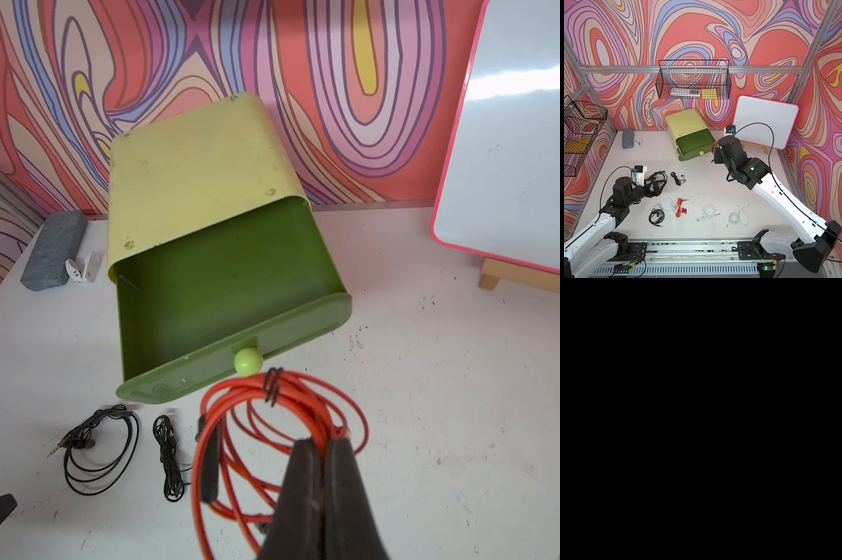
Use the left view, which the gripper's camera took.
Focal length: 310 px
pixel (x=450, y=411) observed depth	36 cm
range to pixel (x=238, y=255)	35 cm
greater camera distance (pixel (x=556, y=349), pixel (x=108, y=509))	pixel (x=108, y=509)
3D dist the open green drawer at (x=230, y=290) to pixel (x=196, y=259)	6 cm
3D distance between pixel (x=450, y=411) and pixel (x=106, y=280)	61 cm
